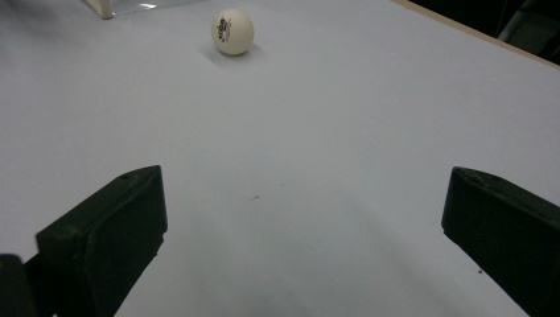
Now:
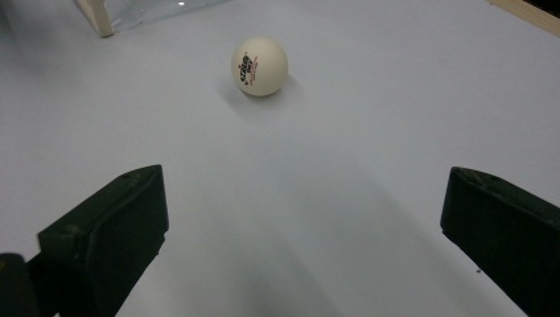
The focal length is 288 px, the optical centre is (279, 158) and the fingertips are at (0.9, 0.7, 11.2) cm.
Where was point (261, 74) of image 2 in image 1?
[234, 34]
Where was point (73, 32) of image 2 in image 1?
[77, 15]
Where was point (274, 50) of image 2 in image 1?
[243, 18]
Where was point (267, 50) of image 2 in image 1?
[238, 17]
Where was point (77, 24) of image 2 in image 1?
[81, 10]
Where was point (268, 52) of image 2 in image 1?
[239, 18]
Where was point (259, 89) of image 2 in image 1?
[233, 46]
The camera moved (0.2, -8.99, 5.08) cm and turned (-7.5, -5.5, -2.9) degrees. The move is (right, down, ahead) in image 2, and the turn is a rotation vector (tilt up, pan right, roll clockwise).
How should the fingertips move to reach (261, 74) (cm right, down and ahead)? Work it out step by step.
Match in image 1: (234, 34)
Lens distortion: small
Corrected for the turn = (234, 34) rotated by (7.5, 5.5, 2.9) degrees = (268, -14)
Parallax in y = -14 − 74 = -88 px
Pixels from centre = -14 − 158 = -172 px
Depth = (focal length × move down − pixels from centre × move ahead) / parallax = (288 × (-8.99) − (-172) × 5.08) / (-88) = (-2589.12 − (-873.76)) / (-88) = -1715.36 / (-88) = 19.5 cm
Right of the camera = (x − centre x) × depth / focal length = (261 − 279) × 19.5 / 288 = -1.2 cm
Down from the camera = (y − centre y) × depth / focal length = (74 − 158) × 19.5 / 288 = -5.7 cm
From the fingertips = (right, down, depth) − fingertips = (-1.2, -5.7, 19.5) − (0.9, 0.7, 11.2) = (-2.1, -6.4, 8.3) cm
Would closing now pinch that exact spot? no
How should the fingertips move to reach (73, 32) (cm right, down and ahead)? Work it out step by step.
Match in image 1: (77, 15)
Lens distortion: small
Corrected for the turn = (77, 15) rotated by (7.5, 5.5, 2.9) degrees = (111, -35)
Parallax in y = -35 − 32 = -67 px
Pixels from centre = -35 − 158 = -193 px
Depth = (focal length × move down − pixels from centre × move ahead) / parallax = (288 × (-8.99) − (-193) × 5.08) / (-67) = (-2589.12 − (-980.44)) / (-67) = -1608.68 / (-67) = 24.0 cm
Right of the camera ≈ -17.4 cm
Down from the camera ≈ -10.6 cm
From the fingertips = (right, down, depth) − fingertips = (-17.4, -10.6, 24.0) − (0.9, 0.7, 11.2) = (-18.3, -11.3, 12.8) cm
Would closing now pinch that exact spot? no
